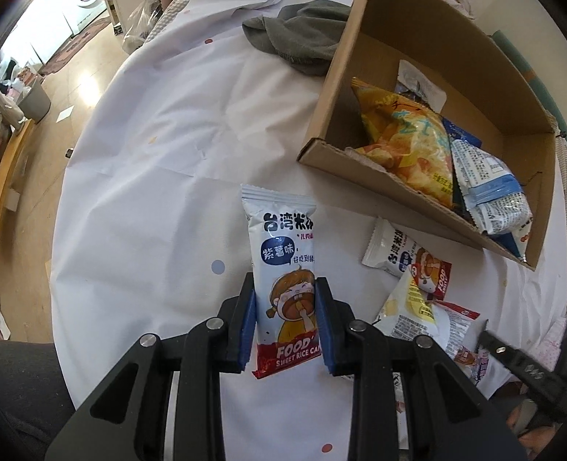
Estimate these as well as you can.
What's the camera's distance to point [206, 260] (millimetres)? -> Looks like 155 mm.
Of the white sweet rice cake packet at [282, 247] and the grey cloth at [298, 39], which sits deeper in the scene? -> That would be the grey cloth.
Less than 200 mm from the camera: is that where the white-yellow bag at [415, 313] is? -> yes
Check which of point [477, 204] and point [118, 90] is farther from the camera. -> Point [118, 90] sits farther back.
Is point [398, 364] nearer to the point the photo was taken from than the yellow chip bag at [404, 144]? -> yes
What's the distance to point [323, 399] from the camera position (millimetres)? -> Approximately 143 mm.
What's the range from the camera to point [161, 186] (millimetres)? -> It's roughly 156 mm from the lens.
